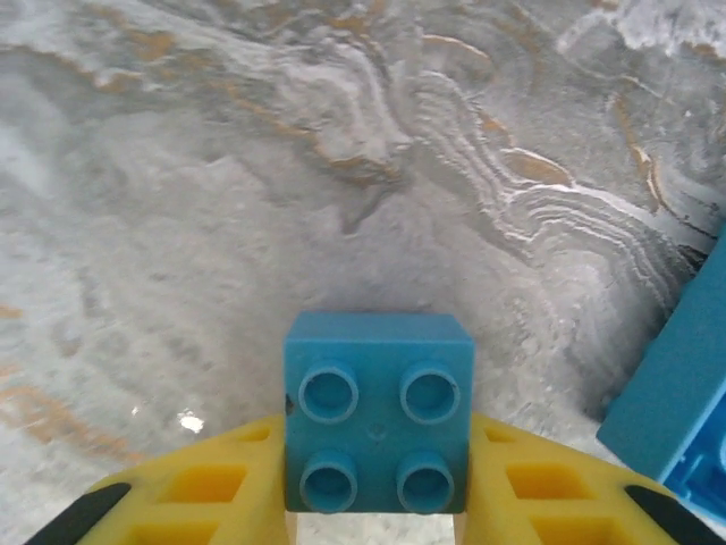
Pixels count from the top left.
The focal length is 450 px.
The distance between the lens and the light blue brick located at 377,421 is 8 cm.
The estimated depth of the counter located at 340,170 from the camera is 9 cm.
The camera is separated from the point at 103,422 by 10 cm.
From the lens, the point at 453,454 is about 8 cm away.
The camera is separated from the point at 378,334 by 8 cm.
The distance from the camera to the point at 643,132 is 10 cm.
